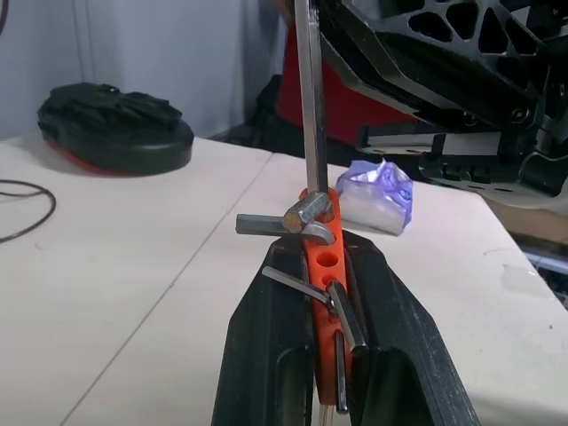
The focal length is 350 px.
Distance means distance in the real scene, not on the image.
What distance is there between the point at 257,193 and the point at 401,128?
1.212 feet

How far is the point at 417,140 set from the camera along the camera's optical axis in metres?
0.13

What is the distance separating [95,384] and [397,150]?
0.733 ft

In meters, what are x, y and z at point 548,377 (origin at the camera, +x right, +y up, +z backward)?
(0.212, -0.130, -0.275)

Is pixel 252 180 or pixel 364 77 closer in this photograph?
pixel 364 77

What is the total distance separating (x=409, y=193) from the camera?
1.602ft

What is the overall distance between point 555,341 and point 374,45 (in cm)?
36.6

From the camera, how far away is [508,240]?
1.593ft

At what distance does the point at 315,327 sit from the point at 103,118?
0.49 meters

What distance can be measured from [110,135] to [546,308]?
55.0 centimetres

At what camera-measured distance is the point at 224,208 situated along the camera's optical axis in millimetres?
443

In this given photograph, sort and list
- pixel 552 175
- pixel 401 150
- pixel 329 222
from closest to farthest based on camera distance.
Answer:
pixel 329 222 < pixel 552 175 < pixel 401 150

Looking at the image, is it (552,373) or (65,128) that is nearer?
(552,373)

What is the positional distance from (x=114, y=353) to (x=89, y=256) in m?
0.12

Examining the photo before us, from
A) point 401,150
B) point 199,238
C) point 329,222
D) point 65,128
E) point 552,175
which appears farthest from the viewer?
point 65,128

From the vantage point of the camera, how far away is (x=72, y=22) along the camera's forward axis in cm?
80.4

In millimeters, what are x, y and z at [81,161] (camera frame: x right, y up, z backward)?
(-268, 71, -458)

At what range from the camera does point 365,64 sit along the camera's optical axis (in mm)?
83

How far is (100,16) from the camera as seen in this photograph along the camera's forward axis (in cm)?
87.2

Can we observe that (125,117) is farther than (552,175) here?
Yes

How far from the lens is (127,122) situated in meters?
0.48

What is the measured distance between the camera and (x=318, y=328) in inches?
2.59

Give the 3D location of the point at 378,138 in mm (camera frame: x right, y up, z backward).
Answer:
(40, 32, -147)
